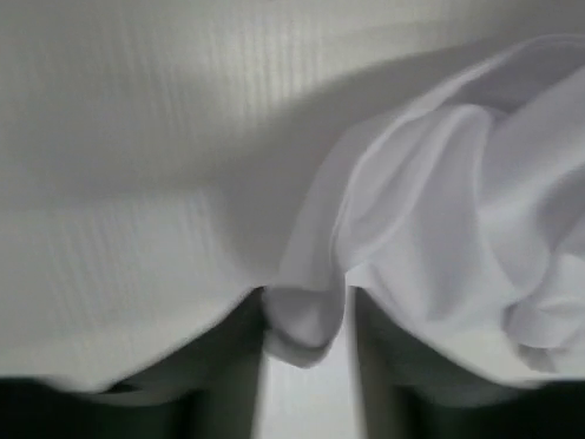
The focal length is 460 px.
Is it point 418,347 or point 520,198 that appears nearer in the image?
point 418,347

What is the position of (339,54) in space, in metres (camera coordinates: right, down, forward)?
(0.020, -0.069, 0.196)

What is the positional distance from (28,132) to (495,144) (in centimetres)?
19.4

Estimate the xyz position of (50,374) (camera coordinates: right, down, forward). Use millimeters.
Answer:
(-112, 72, 214)

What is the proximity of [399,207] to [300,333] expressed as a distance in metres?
0.091

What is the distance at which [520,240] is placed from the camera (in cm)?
23.1

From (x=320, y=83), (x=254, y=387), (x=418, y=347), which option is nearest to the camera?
(x=418, y=347)

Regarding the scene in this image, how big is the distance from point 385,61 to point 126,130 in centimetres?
11.2

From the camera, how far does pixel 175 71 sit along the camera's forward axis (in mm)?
182

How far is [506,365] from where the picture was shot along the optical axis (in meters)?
0.297

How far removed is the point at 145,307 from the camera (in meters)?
0.214

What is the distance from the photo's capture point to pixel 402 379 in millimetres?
74

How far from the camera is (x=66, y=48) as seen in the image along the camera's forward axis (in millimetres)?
171

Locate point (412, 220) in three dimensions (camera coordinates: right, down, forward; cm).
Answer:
(5.6, 0.0, 21.3)

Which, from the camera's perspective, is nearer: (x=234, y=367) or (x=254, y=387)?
(x=234, y=367)

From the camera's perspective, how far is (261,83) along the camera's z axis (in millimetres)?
192

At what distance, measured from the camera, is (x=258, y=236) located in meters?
0.216

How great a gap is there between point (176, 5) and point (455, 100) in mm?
126

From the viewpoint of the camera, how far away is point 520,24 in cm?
21.3

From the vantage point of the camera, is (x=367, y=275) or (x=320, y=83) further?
(x=367, y=275)

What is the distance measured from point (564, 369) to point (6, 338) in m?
0.319

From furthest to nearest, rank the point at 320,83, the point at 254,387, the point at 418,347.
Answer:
the point at 320,83
the point at 254,387
the point at 418,347

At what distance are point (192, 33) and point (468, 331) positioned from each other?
220 mm
